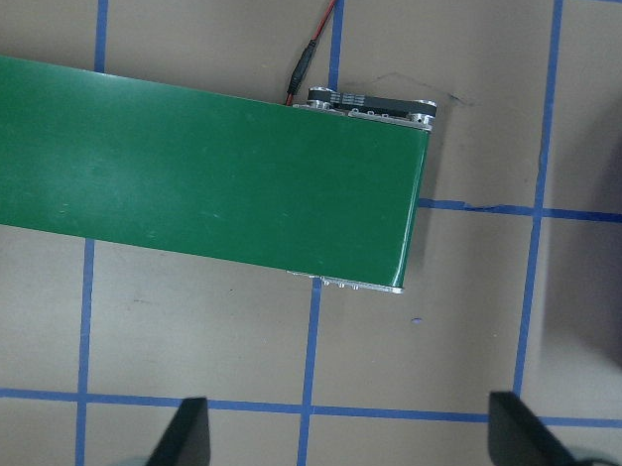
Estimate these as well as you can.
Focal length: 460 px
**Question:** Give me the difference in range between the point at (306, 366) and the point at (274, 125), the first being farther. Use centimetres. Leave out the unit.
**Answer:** 9.2

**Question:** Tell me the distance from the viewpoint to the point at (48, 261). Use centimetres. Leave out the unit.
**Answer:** 48.8

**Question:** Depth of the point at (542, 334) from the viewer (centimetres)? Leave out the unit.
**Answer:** 52.0

